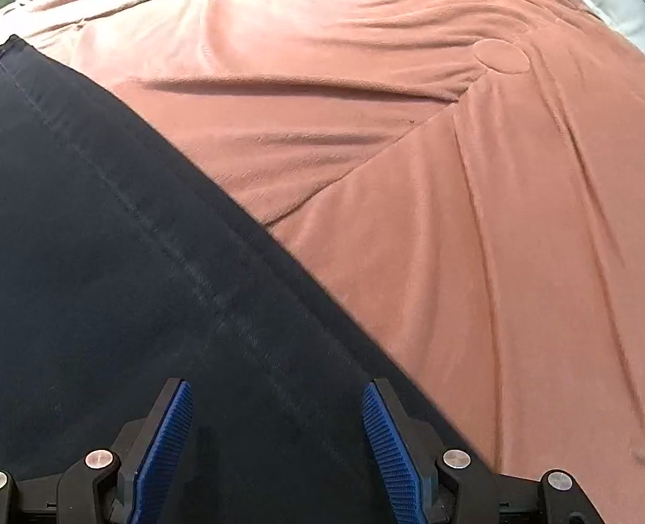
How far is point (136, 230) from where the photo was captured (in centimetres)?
17.3

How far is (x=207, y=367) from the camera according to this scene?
146mm

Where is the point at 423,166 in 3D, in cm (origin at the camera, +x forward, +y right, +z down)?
(25.2, 6.9, -6.5)

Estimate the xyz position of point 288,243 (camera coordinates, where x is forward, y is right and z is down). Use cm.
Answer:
(21.9, -1.9, -1.0)

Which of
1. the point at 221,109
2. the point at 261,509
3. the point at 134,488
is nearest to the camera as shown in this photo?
the point at 134,488

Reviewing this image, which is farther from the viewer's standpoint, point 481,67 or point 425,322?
point 481,67

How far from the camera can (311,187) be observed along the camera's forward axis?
240mm

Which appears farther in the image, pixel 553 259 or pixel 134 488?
pixel 553 259

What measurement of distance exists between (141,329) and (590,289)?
26.0 cm

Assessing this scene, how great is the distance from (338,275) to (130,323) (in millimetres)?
110

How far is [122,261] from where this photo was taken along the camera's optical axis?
0.537ft

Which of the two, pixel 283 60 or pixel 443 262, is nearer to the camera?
pixel 443 262

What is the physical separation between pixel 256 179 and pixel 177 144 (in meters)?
0.07

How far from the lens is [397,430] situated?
3.54 inches

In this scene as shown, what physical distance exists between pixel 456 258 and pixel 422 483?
0.17 metres

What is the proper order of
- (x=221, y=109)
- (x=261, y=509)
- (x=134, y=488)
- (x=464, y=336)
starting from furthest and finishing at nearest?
(x=221, y=109) > (x=464, y=336) > (x=261, y=509) > (x=134, y=488)

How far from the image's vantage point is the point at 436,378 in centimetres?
18.5

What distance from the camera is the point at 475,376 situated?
0.610 feet

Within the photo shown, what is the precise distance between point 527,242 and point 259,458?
20.1cm

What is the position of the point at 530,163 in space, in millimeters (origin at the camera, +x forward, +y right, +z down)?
(259, 161, -77)

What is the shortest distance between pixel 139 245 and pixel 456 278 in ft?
0.56

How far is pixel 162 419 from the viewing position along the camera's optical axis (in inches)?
3.38

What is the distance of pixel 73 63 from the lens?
1.047 feet
